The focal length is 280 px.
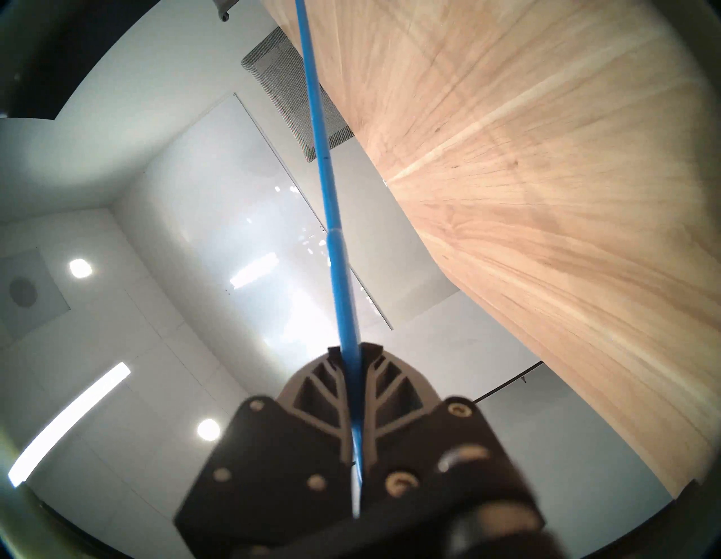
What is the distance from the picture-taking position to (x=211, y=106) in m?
2.208

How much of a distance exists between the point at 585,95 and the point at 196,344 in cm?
319.1

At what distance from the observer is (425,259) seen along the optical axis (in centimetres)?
265.9

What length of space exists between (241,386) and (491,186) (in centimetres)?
331.5

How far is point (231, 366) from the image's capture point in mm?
2878

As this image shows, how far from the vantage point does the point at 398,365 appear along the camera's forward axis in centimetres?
10.1

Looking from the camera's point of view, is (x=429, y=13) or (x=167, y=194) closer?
(x=429, y=13)

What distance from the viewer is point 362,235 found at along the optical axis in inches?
101.69

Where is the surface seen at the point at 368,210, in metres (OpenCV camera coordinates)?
(0.090, -0.624, 2.520)

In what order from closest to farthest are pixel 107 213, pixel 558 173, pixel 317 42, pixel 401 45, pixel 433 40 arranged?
pixel 558 173, pixel 433 40, pixel 401 45, pixel 317 42, pixel 107 213

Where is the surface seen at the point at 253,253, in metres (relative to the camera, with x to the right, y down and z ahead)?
(-1.004, -0.230, 2.577)

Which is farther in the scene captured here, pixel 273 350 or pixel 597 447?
pixel 273 350

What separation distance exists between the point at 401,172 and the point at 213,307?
2742 mm

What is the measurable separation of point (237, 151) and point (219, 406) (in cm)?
239.9

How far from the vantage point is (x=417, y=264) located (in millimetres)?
2671

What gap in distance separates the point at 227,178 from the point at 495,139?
105.88 inches

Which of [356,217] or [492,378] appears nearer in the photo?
[492,378]

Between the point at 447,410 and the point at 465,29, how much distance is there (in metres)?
0.181

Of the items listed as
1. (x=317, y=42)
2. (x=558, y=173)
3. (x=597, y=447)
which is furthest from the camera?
(x=597, y=447)

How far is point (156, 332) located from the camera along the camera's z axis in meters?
2.286

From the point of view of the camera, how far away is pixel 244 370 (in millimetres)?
2896

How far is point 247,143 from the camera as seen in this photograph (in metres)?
2.312

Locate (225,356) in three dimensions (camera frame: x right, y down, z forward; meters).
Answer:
(-1.440, 0.847, 2.842)
